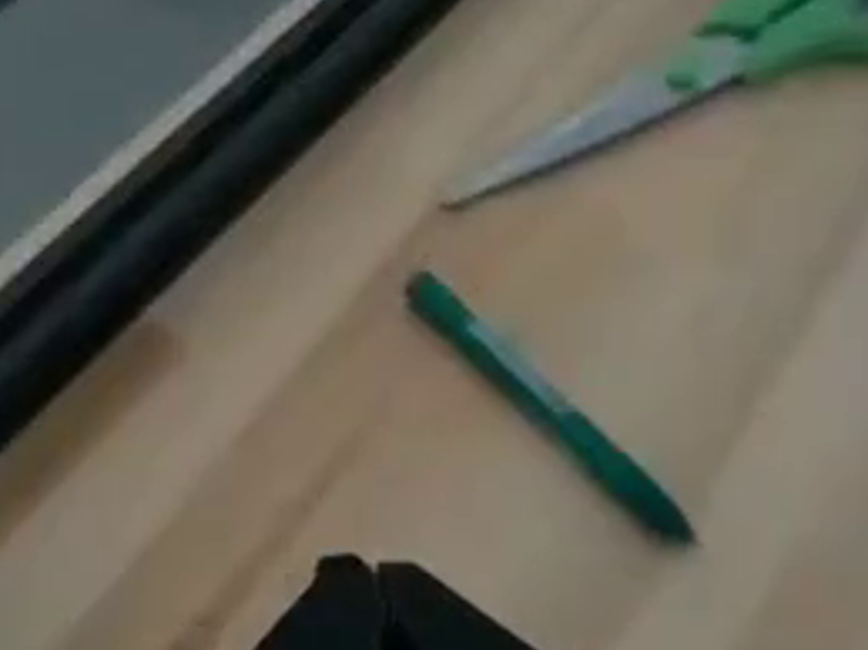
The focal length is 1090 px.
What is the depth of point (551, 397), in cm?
24.5
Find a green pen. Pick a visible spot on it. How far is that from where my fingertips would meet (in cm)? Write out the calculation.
Where the fingertips would meet: at (392, 625), depth ≈ 11.0 cm
Green pen: at (437, 306), depth ≈ 25.8 cm
Forward = object depth - fingertip depth = 25.8 - 11.0 = 14.8 cm
Right of the fingertips ≈ 2.4 cm
Down from the fingertips ≈ -5.0 cm
Distance = √(forward² + right² + down²) = √(14.8² + 2.4² + (-5.0)²) = 15.8 cm
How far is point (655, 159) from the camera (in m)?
0.287
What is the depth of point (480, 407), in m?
0.250
